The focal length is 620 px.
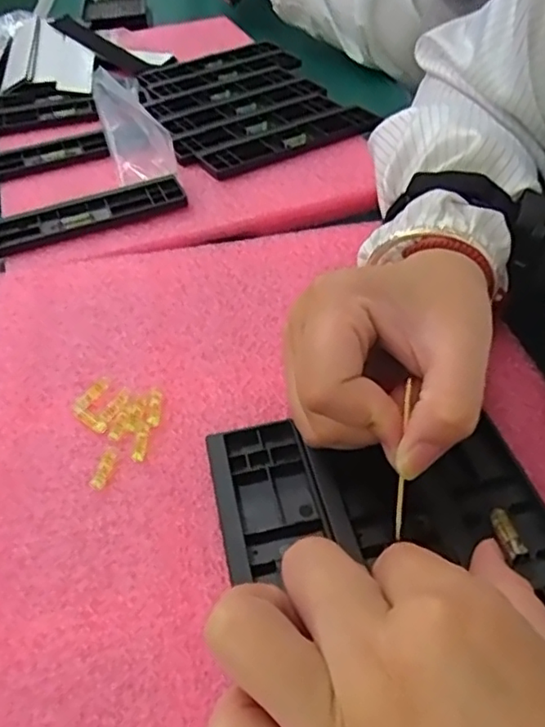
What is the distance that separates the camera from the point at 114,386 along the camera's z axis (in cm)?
32.7

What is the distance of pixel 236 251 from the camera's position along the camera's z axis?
41.2cm

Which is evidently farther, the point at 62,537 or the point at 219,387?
the point at 219,387

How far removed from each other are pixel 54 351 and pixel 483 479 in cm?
23.7

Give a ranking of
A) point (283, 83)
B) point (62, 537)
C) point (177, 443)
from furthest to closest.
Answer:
1. point (283, 83)
2. point (177, 443)
3. point (62, 537)

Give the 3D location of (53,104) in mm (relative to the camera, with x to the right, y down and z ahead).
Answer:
(-213, -252, 607)

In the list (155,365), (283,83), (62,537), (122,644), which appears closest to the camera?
(122,644)

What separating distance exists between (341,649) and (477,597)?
3.5cm

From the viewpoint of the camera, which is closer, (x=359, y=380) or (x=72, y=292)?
(x=359, y=380)

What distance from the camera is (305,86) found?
594 millimetres

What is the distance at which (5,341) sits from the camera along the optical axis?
36.2 centimetres

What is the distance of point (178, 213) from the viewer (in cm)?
45.3

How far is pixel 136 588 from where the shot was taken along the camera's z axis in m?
0.245

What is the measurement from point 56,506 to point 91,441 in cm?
3.8

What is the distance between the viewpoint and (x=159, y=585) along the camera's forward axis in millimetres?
245

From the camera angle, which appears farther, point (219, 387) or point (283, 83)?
point (283, 83)

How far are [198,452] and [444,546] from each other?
4.60 inches

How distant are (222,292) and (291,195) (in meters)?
0.122

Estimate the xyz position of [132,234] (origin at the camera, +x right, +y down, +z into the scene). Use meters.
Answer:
(-0.099, -0.091, 0.440)

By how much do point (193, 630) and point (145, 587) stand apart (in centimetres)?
2.8

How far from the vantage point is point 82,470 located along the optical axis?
29.0 centimetres

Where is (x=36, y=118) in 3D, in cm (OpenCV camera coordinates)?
(-22.4, -23.2, 59.2)

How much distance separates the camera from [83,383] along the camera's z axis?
0.333 meters
